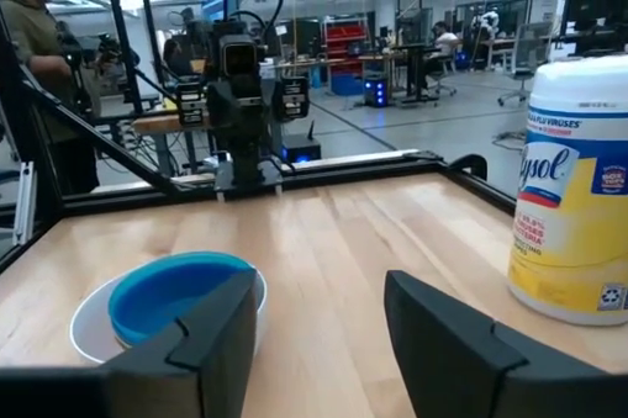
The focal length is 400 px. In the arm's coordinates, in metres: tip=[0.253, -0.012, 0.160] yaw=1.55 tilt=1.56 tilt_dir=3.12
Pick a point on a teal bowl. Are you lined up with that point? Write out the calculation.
Teal bowl: pixel (178, 294)
Where the gripper would land if lowered vertically: below the image
Gap right in the image ≈ -0.127 m
Gap up in the image ≈ 0.225 m
Image right, in the arm's axes = (cos(yaw), sin(yaw)) = (cos(1.55), sin(1.55)) = (0.021, 1.000)
Image up, in the arm's axes = (-sin(yaw), cos(yaw)) = (-1.000, 0.021)
Move = gap right × image right + gap up × image up = -0.127 × (0.021, 1.000) + 0.225 × (-1.000, 0.021) = (-0.228, -0.122) m
Goal = tip + move = (0.253, -0.012) + (-0.228, -0.122) = (0.025, -0.134) m
Distance to move = √((-0.228)² + (-0.122)²) = 0.259 m
Lined up (within 0.02 m)? 0.259 ≥ 0.02, so no
